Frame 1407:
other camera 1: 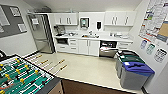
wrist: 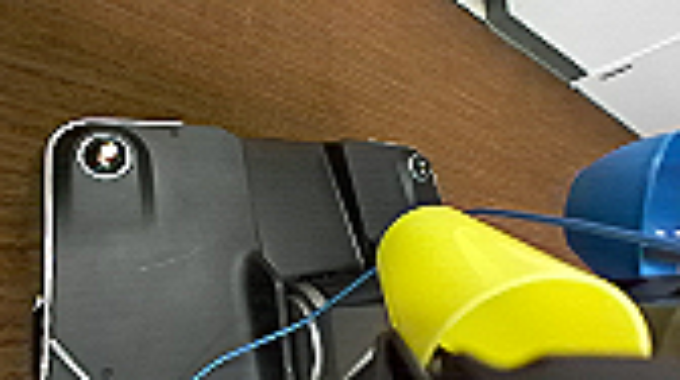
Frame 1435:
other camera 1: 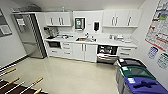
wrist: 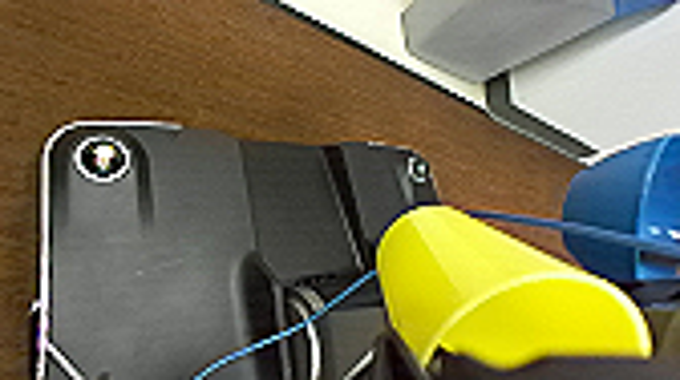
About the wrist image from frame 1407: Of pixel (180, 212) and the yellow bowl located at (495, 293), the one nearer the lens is the yellow bowl located at (495, 293).
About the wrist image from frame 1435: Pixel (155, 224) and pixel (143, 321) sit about 10.9 cm from each other.
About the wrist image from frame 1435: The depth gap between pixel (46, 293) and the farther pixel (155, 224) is 7.0 cm.
